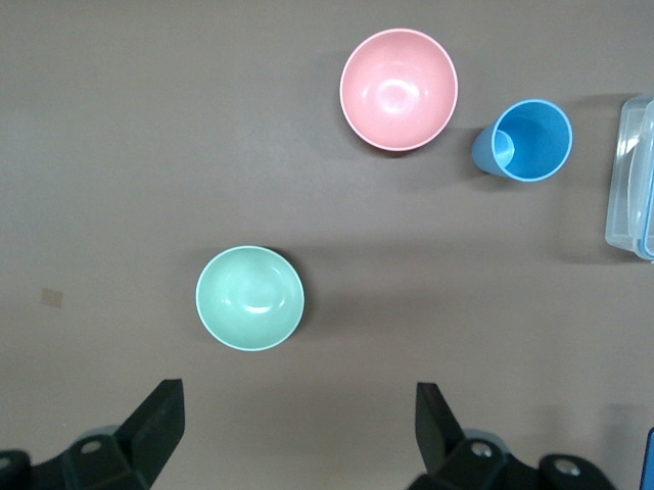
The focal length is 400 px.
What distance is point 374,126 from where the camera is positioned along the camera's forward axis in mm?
487

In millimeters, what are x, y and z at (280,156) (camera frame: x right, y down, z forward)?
(-64, -117, 514)

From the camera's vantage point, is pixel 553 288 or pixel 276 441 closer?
pixel 553 288

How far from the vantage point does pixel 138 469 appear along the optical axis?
0.114 m

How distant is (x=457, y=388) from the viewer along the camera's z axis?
0.554 m

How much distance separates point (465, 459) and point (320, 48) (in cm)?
49.7

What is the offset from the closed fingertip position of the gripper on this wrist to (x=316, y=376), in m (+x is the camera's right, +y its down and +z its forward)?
(-0.008, 0.124, 0.396)

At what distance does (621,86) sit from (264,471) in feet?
2.338

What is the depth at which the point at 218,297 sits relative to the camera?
1.722 ft

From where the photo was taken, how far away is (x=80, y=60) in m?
0.503

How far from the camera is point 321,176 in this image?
1.695 ft

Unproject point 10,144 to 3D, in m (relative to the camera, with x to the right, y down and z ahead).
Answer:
(-0.425, -0.136, 0.522)

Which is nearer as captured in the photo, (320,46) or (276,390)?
(320,46)

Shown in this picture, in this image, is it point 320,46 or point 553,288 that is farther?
point 553,288

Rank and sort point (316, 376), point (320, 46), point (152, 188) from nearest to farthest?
1. point (320, 46)
2. point (152, 188)
3. point (316, 376)

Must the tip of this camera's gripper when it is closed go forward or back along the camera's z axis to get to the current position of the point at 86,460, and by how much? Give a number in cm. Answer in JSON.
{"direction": "back", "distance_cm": 6.4}

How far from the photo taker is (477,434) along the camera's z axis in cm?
56.3

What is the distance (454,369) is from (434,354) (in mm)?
35

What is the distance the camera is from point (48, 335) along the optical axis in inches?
22.13

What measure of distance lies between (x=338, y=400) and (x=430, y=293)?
0.662 feet

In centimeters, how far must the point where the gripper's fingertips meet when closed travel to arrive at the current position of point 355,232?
37.4

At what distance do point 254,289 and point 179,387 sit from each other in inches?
15.58

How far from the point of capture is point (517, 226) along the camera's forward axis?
0.518 m

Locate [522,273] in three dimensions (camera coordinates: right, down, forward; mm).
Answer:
(258, 35, 527)

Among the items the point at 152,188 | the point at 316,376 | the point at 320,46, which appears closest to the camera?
the point at 320,46

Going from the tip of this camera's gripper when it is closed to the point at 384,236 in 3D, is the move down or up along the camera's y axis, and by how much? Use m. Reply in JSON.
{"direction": "up", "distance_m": 0.073}

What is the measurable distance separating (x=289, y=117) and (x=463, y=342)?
0.381 meters
